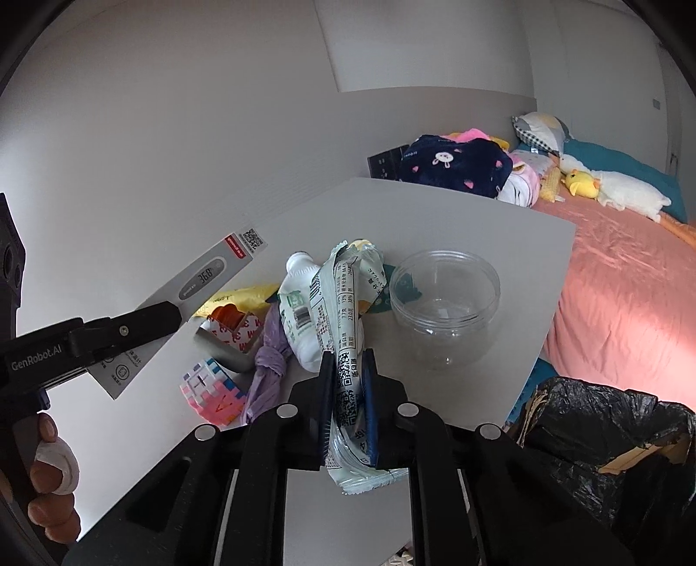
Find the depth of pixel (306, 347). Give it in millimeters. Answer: Close to 192 mm.
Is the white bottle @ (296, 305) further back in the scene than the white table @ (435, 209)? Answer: nope
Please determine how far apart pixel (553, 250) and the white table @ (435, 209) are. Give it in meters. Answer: Just about 0.195 m.
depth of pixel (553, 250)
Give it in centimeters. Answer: Its depth is about 26.0 cm.
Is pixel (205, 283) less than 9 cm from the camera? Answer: nope
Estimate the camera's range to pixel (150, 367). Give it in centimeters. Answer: Maybe 25.5 cm.
